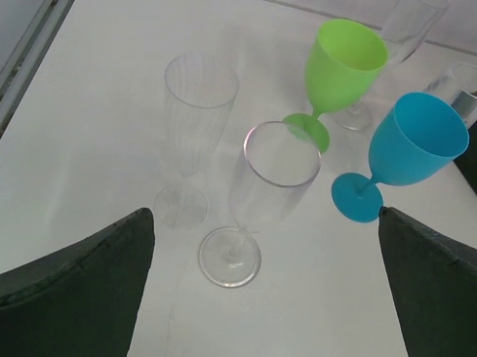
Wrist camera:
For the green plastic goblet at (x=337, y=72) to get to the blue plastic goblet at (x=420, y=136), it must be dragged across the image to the right.
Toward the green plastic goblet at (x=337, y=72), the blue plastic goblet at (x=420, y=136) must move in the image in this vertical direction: up.
